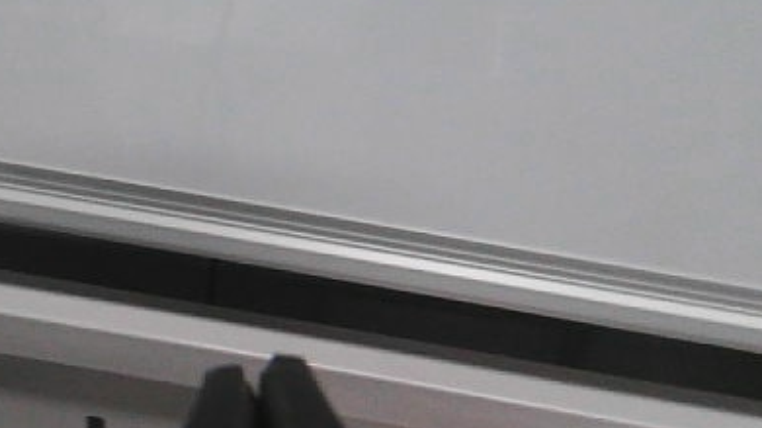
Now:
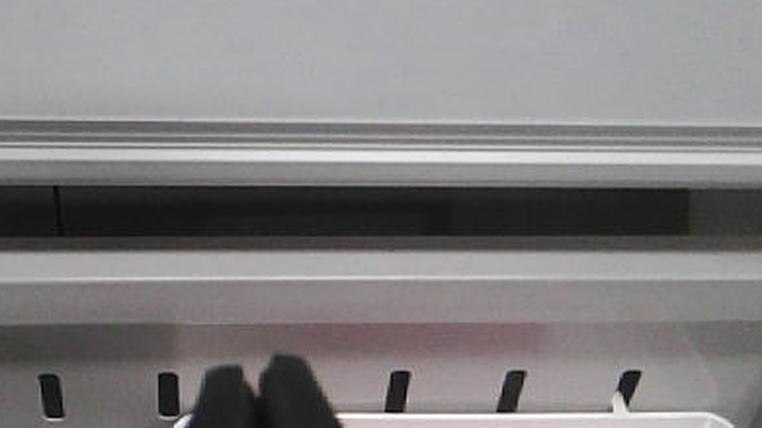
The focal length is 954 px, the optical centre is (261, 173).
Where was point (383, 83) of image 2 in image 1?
[581, 220]
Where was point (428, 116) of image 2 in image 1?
[621, 259]
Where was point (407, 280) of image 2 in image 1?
[572, 414]
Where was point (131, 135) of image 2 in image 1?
[327, 230]
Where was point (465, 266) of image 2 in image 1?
[633, 411]
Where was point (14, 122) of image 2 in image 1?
[223, 201]
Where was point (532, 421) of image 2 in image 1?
out of view
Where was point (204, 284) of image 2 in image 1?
[369, 381]
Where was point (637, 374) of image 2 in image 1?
out of view
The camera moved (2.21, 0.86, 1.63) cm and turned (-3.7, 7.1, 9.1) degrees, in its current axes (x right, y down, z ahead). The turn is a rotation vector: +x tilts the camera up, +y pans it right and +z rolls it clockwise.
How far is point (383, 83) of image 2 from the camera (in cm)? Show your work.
Same point in image 1: (581, 220)
Lens distortion: small
With the camera's turn undone = (581, 220) rotated by (3.7, -7.1, -9.1) degrees = (453, 118)
Shift in x = 453 - 383 = 70 px
Pixels from centre = 453 - 261 = 192 px
Depth = (focal length · move right - pixels from centre · move ahead) / shift = (954 · 2.21 - 192 · 1.63) / 70 = (2108.34 - 312.96) / 70 = 1795.38 / 70 = 25.6 cm
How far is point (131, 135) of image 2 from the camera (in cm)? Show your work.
Same point in image 1: (327, 230)
Lens distortion: small
With the camera's turn undone = (327, 230) rotated by (3.7, -7.1, -9.1) degrees = (212, 167)
Shift in x = 212 - 131 = 81 px
Pixels from centre = 212 - 261 = -49 px
Depth = (focal length · move right - pixels from centre · move ahead) / shift = (954 · 2.21 - (-49) · 1.63) / 81 = (2108.34 - (-79.87)) / 81 = 2188.21 / 81 = 27.0 cm
